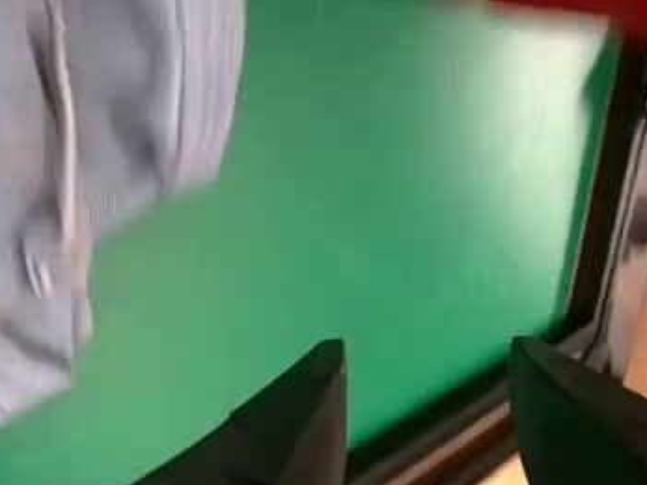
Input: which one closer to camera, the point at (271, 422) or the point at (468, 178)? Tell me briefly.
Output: The point at (271, 422) is nearer.
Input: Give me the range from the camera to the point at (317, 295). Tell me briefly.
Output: Its depth is about 23.7 centimetres.
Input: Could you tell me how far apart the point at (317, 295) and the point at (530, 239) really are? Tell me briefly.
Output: About 14.5 centimetres.
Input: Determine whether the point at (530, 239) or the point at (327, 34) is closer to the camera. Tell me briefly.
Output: Looks like the point at (327, 34).
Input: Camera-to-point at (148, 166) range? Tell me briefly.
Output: Roughly 17.7 centimetres from the viewpoint.
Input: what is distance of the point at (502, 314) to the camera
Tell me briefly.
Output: Roughly 32.9 centimetres.
